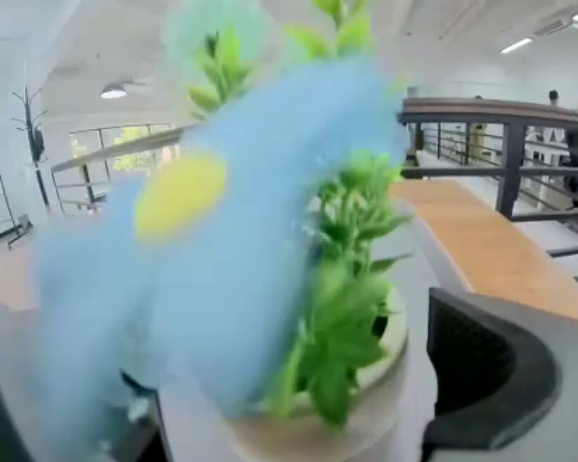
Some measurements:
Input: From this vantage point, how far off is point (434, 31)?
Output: 10.5 feet.
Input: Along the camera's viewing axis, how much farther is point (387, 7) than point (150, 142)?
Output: 6.1 feet.
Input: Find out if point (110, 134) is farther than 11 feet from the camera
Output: Yes.
